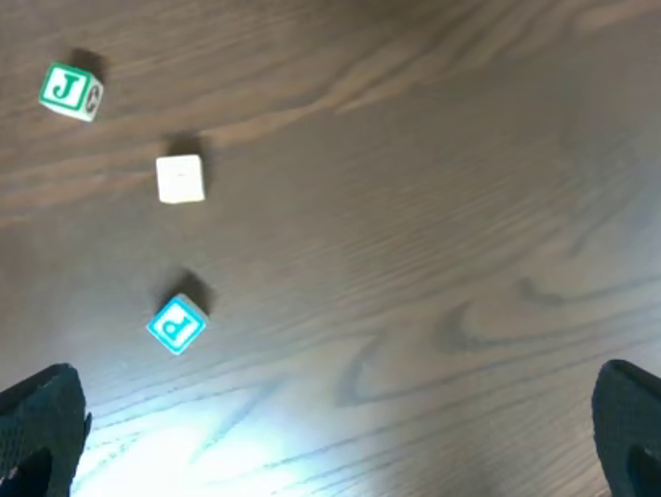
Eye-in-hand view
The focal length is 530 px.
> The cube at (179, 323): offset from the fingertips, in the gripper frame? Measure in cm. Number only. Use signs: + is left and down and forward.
(10.8, 15.4, 22.9)
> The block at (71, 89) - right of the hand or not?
No
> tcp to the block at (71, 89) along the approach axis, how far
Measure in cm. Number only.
29.6
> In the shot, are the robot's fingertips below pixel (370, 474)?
No
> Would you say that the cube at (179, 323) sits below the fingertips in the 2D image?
No
